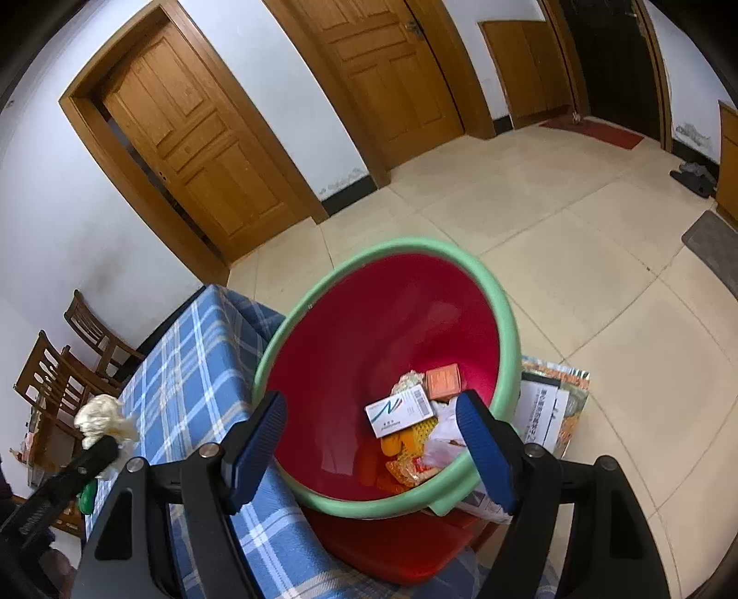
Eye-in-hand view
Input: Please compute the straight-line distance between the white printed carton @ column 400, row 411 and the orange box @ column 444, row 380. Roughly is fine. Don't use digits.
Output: Eight centimetres.
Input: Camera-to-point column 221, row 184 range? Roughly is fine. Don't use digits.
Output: One hundred fifty-nine centimetres.
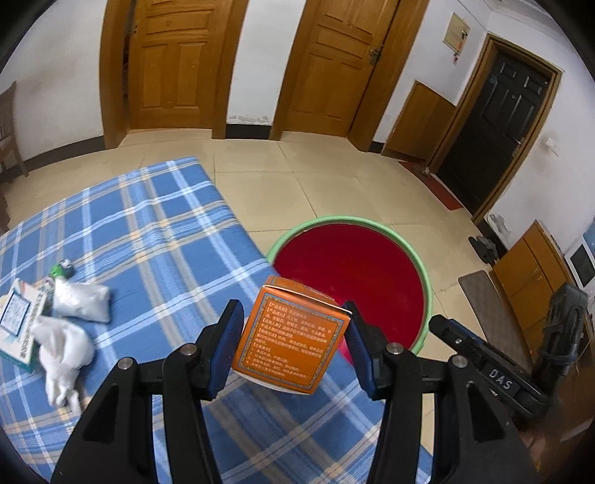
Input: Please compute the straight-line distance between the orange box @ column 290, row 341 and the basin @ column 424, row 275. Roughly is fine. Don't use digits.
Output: Twenty-nine centimetres.
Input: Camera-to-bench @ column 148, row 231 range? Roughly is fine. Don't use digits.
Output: Twenty-three centimetres.
